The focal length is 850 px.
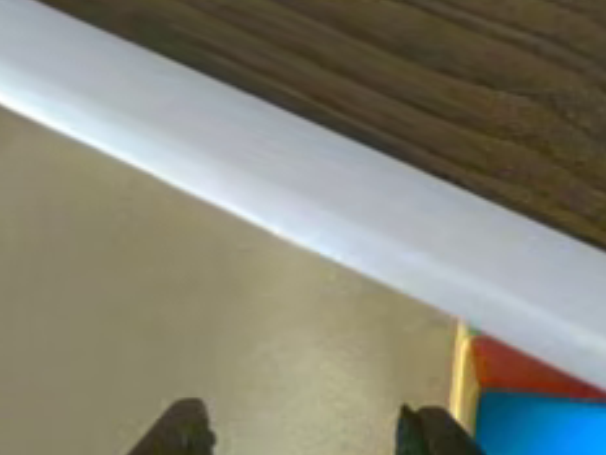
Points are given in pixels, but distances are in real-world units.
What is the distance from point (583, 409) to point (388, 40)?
7.2cm

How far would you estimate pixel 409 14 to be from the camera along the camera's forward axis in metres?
0.151

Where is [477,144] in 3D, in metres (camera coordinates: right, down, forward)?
(0.032, -0.015, 0.152)

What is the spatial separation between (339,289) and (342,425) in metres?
0.025

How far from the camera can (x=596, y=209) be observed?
0.491ft

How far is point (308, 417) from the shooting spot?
16.0cm

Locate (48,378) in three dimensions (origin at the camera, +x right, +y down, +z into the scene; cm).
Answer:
(-4.9, 2.9, 16.9)

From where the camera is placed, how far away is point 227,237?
6.20 inches

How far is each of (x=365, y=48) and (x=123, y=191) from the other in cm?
5.3

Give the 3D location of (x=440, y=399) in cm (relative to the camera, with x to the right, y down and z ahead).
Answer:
(2.5, 3.0, 15.4)

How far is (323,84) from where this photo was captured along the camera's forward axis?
0.155 metres

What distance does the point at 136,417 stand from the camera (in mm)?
166

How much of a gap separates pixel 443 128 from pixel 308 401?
56 millimetres

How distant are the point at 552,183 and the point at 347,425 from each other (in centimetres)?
5.7

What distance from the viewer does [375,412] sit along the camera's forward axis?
0.157 metres

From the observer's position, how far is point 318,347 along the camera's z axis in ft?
0.519

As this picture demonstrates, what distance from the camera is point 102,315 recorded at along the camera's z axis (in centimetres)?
16.6
